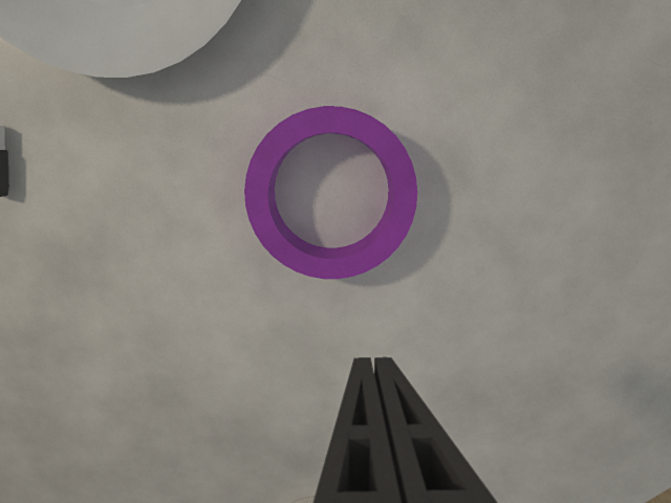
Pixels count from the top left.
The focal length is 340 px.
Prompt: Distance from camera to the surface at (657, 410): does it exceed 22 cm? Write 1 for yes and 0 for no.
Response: 1

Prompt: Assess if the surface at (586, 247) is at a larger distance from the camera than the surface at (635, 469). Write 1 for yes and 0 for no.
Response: 0

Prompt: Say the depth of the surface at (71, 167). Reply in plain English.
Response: From the look of it, the surface at (71, 167) is 22.3 cm from the camera.

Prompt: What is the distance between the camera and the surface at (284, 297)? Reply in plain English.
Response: The camera sees the surface at (284, 297) at a depth of 25.1 cm.

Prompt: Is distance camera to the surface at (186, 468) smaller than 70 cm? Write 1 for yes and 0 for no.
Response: 1

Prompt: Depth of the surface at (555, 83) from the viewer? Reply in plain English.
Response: From the lens, the surface at (555, 83) is about 20.7 cm away.

